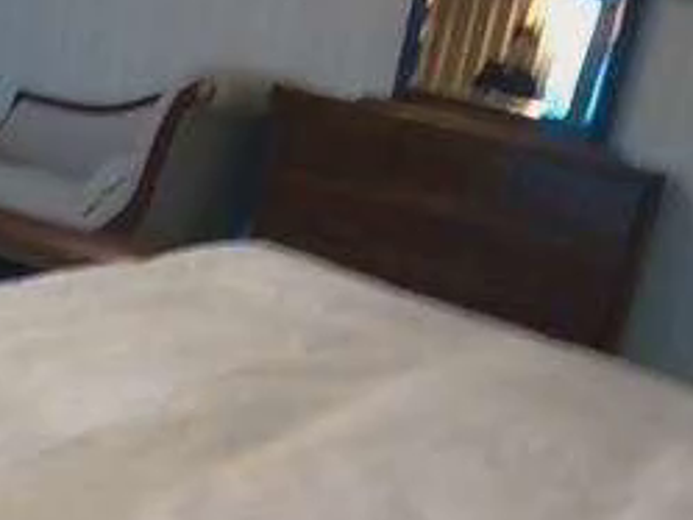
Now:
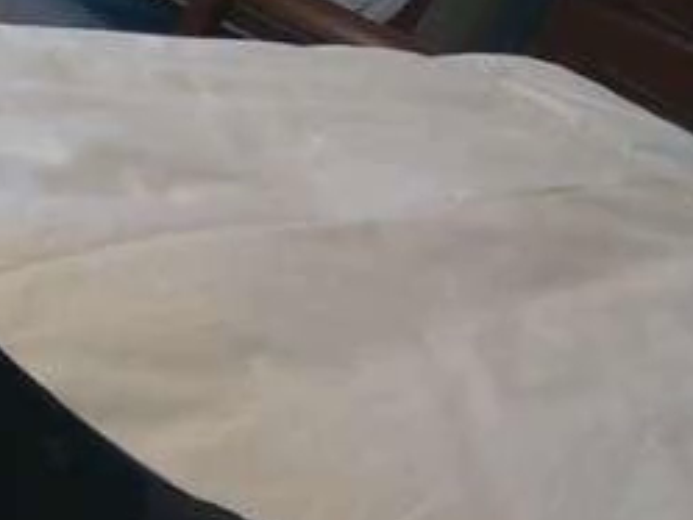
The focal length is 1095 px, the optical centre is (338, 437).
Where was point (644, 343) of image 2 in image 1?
[314, 481]
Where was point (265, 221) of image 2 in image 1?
[1, 450]
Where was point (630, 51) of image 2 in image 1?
[338, 207]
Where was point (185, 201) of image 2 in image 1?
out of view
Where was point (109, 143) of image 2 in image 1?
out of view
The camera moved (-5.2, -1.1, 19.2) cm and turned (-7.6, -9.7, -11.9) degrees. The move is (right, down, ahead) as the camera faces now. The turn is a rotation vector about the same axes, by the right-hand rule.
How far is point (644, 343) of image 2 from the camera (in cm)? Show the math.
Match in image 1: (314, 481)
Lens distortion: small
With the camera's turn undone = (314, 481) rotated by (7.6, 9.7, 11.9) degrees = (506, 349)
Disparity in x = 506 - 644 = -138 px
Pixels from centre = 506 - 338 = 168 px
Depth = (focal length * move right - pixels from centre * move ahead) / disparity = (1095 * (-5.2) - 168 * 19.2) / (-138) = (-5694 - 3225.6) / (-138) = -8919.6 / (-138) = 64.6 cm
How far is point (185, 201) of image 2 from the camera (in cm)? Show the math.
Match in image 1: out of view, so can't triangulate
Depth ~ 57.9 cm
